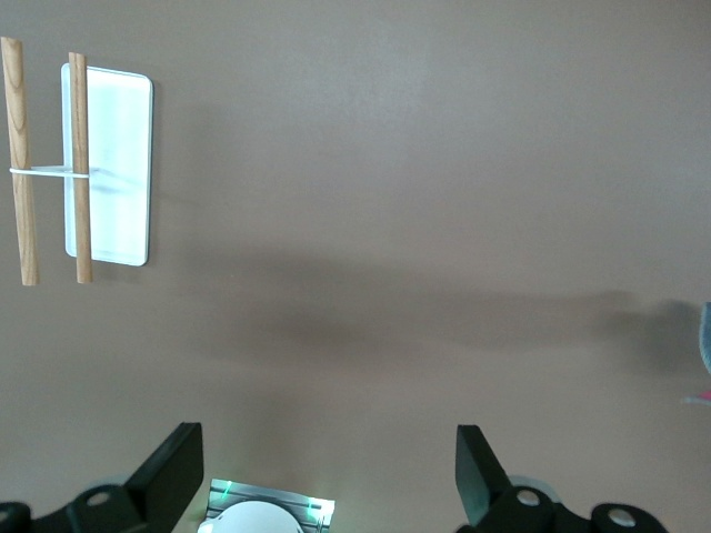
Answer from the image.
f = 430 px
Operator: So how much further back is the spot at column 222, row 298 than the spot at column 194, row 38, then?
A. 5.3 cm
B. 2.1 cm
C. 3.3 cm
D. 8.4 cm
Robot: D
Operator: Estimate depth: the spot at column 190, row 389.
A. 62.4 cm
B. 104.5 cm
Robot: A
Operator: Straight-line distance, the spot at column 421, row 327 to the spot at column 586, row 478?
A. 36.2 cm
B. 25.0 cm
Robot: A
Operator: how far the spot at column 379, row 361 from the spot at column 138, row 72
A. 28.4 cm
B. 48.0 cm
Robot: B
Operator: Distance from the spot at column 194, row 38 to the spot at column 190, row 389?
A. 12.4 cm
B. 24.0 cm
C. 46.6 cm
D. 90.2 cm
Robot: C
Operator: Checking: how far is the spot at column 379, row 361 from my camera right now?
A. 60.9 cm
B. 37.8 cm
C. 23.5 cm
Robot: A
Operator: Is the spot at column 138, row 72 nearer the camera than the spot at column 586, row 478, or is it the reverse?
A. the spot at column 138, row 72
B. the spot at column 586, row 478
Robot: A
